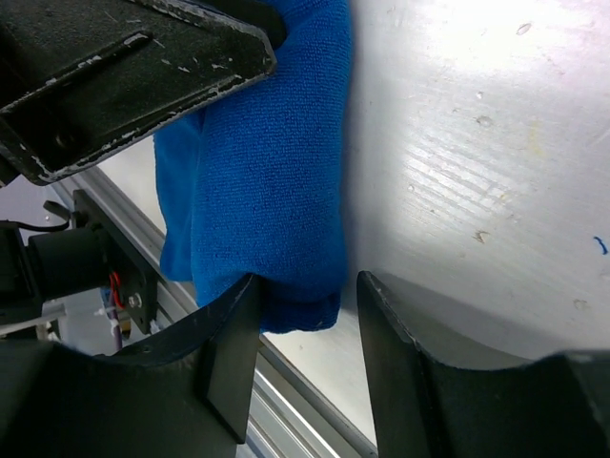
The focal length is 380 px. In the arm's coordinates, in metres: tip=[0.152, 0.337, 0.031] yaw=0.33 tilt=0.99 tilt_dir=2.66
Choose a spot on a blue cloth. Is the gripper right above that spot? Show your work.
Blue cloth: pixel (249, 166)
Spot straight below the gripper: (309, 280)
Error right in the picture ≈ -0.009 m
Error up in the picture ≈ 0.045 m
Picture right, in the arm's axes = (cos(yaw), sin(yaw)) = (cos(0.33), sin(0.33)) = (0.946, 0.324)
Picture up, in the arm's axes = (-sin(yaw), cos(yaw)) = (-0.324, 0.946)
Move = error right × picture right + error up × picture up = -0.009 × (0.946, 0.324) + 0.045 × (-0.324, 0.946) = (-0.023, 0.040) m
Goal = tip + move = (0.152, 0.337) + (-0.023, 0.040) = (0.129, 0.377) m
Distance to move = √((-0.023)² + 0.040²) = 0.046 m
Lined up (within 0.02 m)? 0.046 ≥ 0.02, so no
